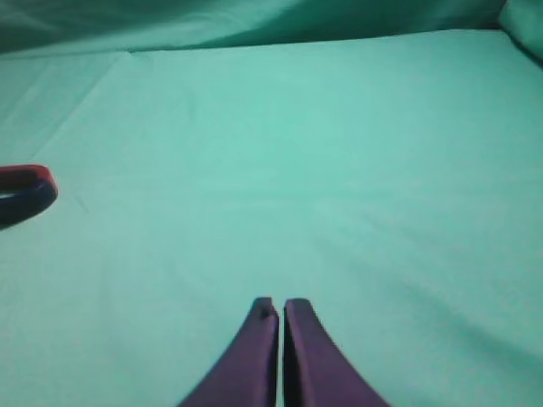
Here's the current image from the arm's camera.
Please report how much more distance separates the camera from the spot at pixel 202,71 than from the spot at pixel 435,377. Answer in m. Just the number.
0.307

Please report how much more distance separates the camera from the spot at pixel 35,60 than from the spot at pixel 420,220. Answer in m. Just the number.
0.291

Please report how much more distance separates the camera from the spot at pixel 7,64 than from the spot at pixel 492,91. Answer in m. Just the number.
0.169

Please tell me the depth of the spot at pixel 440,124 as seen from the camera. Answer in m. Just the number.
0.415

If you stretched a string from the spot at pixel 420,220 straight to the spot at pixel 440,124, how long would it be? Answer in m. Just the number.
0.128

